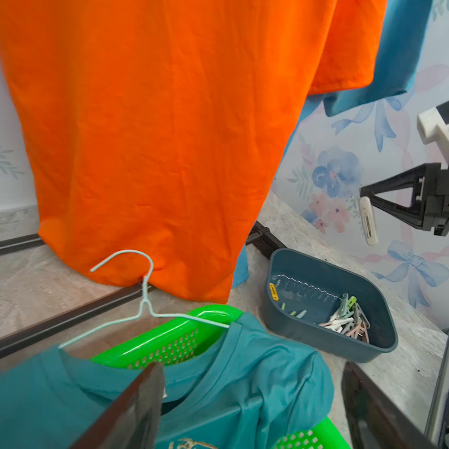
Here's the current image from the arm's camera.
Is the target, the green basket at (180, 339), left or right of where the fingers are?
To center on the green basket, the arm must translate left.
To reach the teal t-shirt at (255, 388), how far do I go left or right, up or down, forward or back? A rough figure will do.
To land the fingertips on the teal t-shirt at (255, 388), translate the gripper 2 mm to the right, 170 mm down and 101 mm forward.
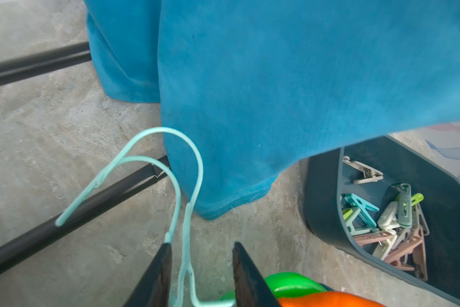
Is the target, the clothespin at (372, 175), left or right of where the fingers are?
To center on the clothespin at (372, 175), the arm must translate right.
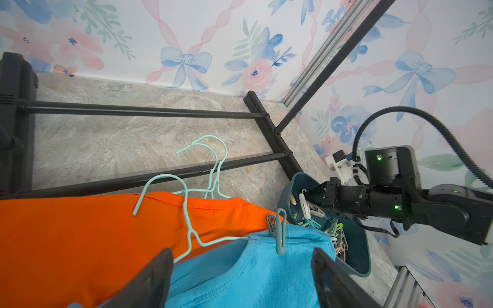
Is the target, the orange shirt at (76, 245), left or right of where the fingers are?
To center on the orange shirt, the arm must translate left.
